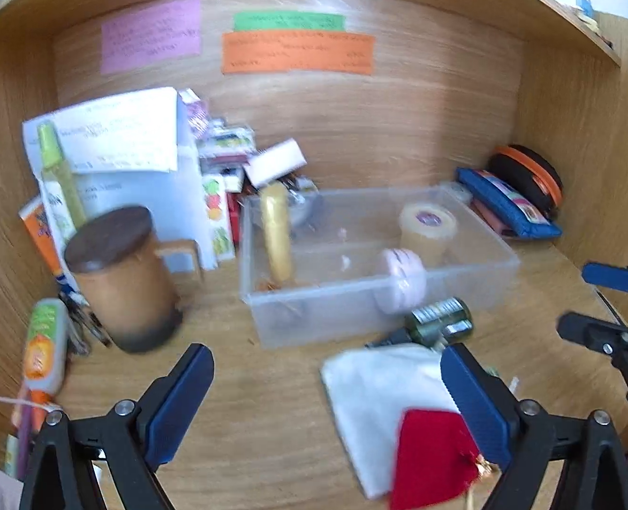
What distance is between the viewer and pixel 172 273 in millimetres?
330

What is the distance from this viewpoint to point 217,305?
0.291 meters

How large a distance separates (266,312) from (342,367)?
7.2cm

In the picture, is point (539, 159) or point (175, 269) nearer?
point (175, 269)

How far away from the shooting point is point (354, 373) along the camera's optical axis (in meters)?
0.202

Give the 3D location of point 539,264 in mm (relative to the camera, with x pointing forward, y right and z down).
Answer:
(350, 346, 11)

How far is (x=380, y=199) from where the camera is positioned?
0.349 m

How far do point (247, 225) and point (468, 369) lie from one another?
236 mm

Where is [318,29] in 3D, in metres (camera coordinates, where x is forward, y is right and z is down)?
(0.307, 0.002, -0.306)

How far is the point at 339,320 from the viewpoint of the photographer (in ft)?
0.776

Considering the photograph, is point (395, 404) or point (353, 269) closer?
point (395, 404)

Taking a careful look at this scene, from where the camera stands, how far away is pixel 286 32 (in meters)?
0.303

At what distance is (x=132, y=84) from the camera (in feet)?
0.949

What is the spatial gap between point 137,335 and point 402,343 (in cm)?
23.2

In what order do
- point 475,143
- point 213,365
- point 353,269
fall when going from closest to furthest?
1. point 213,365
2. point 353,269
3. point 475,143

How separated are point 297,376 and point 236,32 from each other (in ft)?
1.337

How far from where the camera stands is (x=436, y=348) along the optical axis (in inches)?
8.41

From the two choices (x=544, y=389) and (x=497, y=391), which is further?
(x=544, y=389)

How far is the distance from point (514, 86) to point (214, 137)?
1.768 feet

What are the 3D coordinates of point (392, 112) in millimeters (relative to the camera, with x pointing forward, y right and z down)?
(406, 119, -224)

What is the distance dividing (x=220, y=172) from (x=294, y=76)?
0.575 ft

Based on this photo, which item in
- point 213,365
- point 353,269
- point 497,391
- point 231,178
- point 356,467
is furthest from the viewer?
point 353,269

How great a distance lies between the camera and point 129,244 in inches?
7.19
